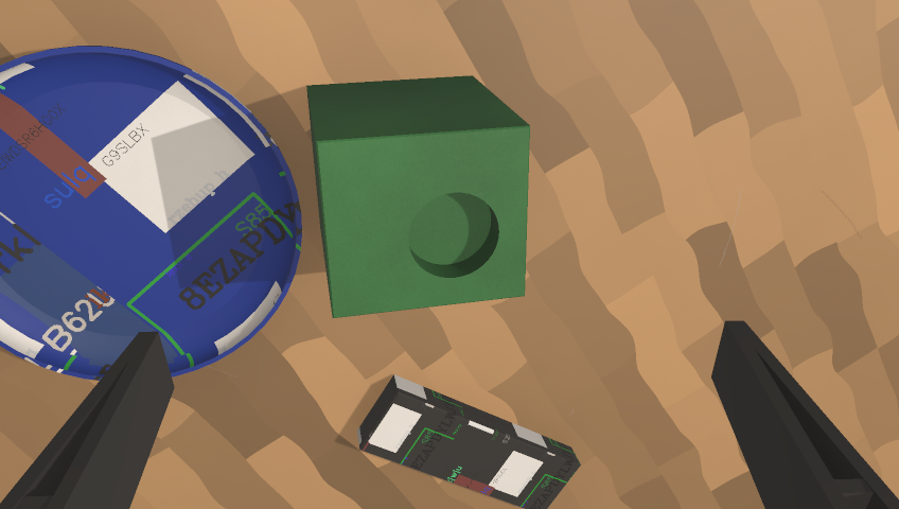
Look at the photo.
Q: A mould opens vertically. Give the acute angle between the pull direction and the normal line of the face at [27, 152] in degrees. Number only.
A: 0
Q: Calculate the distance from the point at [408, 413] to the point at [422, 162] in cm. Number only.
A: 15
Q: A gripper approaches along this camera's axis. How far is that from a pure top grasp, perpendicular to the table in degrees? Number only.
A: 28
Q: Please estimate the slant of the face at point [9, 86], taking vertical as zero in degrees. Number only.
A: 56
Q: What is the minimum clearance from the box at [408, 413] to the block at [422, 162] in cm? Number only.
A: 8
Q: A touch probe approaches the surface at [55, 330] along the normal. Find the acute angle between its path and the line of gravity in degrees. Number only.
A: 25
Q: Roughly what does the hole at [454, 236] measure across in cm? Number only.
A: 3
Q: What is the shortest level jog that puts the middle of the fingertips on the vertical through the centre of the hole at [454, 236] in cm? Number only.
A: 5
